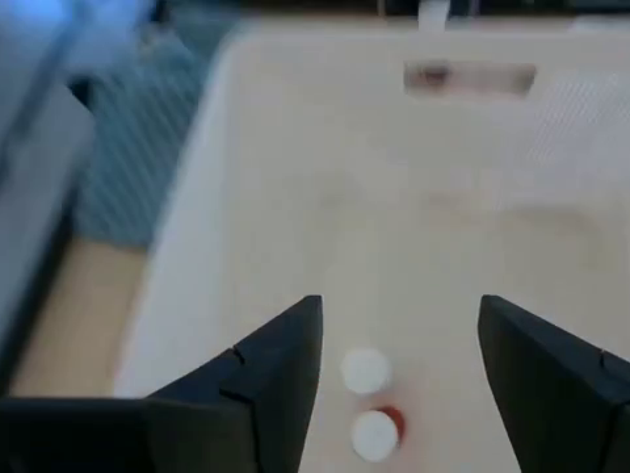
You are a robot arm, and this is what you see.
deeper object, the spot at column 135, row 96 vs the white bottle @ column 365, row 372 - The spot at column 135, row 96
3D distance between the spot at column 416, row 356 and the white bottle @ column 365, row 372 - 8.4 centimetres
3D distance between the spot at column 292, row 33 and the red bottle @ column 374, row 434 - 26.2 centimetres
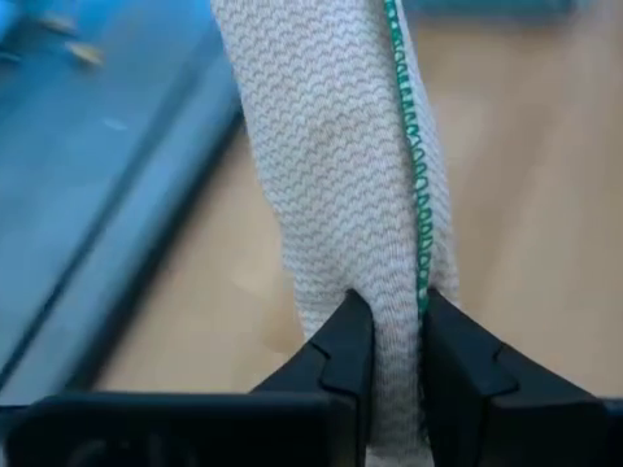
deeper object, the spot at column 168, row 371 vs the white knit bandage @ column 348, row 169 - The spot at column 168, row 371
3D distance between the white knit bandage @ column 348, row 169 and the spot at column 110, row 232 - 174.8 centimetres
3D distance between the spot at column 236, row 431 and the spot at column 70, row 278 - 185.0 centimetres
